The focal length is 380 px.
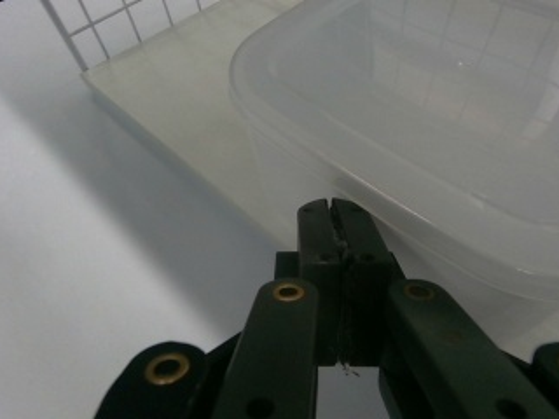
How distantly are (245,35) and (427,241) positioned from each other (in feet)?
0.687

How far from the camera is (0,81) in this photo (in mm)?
263

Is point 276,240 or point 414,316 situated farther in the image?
point 276,240

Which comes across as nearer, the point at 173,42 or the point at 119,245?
the point at 119,245

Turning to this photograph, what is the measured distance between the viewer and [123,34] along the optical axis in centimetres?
28.9

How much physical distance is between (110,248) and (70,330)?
38 millimetres

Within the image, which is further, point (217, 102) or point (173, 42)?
point (173, 42)

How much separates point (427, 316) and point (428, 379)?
1.2 cm

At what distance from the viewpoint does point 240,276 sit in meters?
0.165

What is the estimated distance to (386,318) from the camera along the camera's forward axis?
0.072 metres

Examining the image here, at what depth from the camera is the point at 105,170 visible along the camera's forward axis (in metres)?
0.207

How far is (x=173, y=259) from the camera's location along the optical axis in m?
0.173

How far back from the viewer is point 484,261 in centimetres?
7.3

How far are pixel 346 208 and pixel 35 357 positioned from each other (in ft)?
0.459

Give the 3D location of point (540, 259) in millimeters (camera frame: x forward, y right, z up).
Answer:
(70, 50, -10)

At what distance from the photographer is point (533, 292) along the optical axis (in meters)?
0.071

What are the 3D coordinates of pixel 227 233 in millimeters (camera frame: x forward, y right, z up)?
(177, -24, -11)
